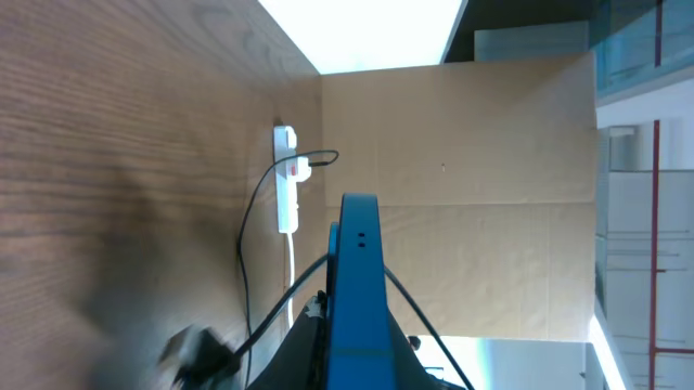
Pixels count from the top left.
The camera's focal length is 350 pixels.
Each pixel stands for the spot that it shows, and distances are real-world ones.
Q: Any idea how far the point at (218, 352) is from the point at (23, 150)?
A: Around 19.2 centimeters
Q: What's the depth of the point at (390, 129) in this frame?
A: Around 105.2 centimeters
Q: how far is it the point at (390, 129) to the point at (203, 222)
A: Around 73.3 centimeters
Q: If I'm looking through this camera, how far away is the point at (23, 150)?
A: Around 21.9 centimeters
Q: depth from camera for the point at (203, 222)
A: Around 42.4 centimeters
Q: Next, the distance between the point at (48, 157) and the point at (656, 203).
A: Around 368.1 centimeters
